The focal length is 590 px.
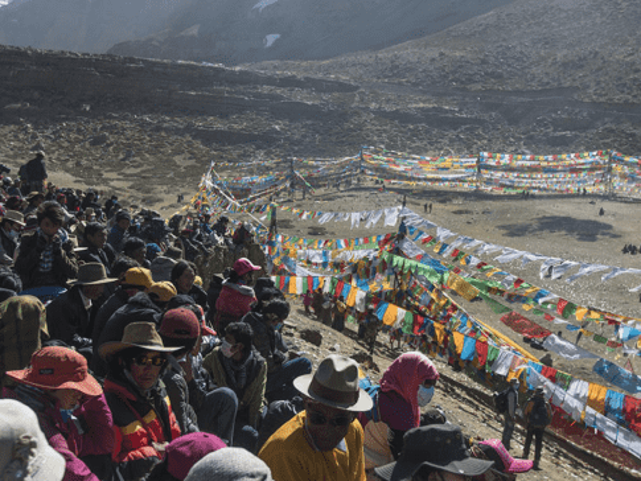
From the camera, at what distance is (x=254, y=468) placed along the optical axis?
1923 millimetres

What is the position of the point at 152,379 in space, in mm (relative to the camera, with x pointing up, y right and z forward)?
(-741, -889, 3168)

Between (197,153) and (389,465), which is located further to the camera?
(197,153)

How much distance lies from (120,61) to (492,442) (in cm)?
5746

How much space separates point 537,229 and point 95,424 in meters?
31.1

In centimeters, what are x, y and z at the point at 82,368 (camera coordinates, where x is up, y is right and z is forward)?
(-60, -112, 283)

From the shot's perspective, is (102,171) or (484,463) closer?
(484,463)

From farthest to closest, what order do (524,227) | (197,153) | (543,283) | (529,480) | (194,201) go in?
(197,153), (524,227), (194,201), (543,283), (529,480)

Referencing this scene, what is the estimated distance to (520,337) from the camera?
17.5m

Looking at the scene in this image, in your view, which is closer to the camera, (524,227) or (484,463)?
(484,463)

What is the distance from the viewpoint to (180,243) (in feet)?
38.3

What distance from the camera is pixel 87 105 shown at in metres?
49.0

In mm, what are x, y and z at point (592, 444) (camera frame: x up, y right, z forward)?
(-3348, 4462, 9427)

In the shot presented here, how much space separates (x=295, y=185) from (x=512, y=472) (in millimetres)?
36542

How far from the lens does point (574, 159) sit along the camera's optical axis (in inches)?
1723

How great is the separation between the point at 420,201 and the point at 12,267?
34.1 m

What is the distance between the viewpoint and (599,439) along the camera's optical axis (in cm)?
929

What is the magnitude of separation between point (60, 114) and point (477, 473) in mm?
49702

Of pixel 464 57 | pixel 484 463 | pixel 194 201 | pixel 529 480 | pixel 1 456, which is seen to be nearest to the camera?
pixel 1 456

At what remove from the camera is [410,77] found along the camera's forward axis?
2792 inches

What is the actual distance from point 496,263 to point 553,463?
16.4 m

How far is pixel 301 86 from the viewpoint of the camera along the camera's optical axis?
61.4 metres

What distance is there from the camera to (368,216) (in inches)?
840
